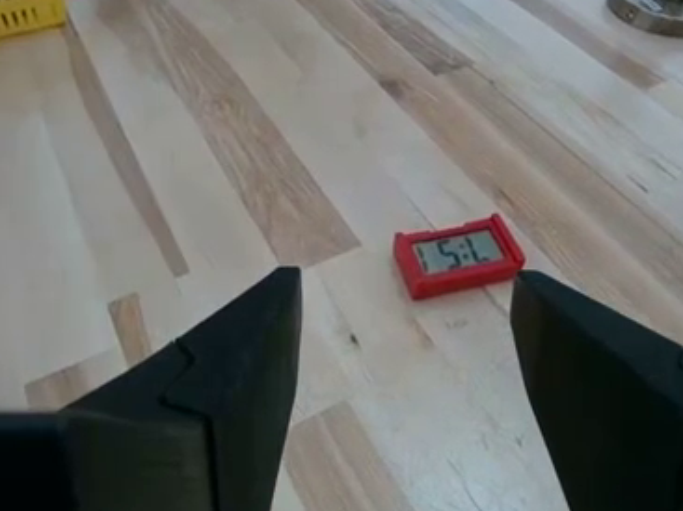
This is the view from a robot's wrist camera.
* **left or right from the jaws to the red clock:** right
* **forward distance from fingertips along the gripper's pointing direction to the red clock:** 19 cm
